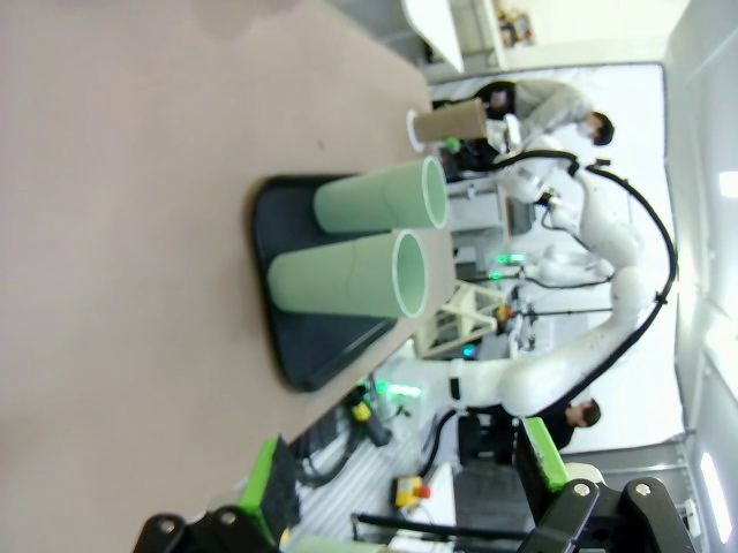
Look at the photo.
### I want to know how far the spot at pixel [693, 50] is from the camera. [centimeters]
Its depth is about 220.7 centimeters.

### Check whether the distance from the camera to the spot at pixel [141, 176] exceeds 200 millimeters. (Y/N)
Y

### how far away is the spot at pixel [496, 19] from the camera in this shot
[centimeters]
259.9 centimeters or so.

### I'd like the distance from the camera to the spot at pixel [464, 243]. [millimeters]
The spot at pixel [464, 243] sits about 2366 millimeters away.

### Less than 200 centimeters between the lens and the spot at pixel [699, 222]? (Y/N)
N

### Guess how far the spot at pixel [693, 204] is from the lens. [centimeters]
The depth is 316.2 centimeters.

